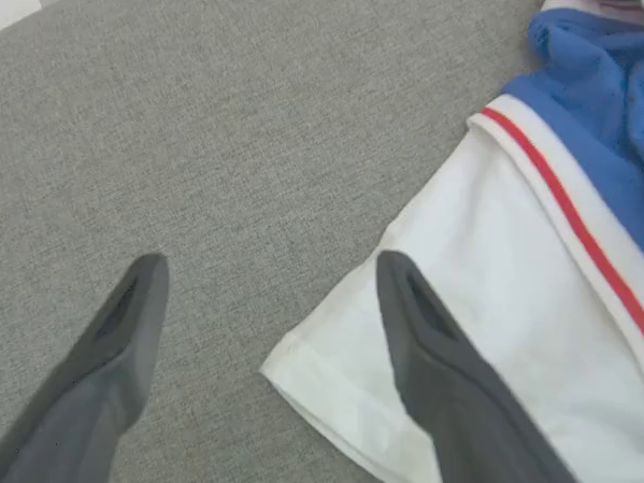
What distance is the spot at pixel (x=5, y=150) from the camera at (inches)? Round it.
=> 9
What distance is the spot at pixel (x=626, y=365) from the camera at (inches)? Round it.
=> 7
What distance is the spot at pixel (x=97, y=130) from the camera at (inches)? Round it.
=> 9
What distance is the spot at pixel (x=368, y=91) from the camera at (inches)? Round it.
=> 9
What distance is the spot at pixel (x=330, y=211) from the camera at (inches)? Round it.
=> 8
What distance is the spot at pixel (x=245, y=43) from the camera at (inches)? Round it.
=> 9
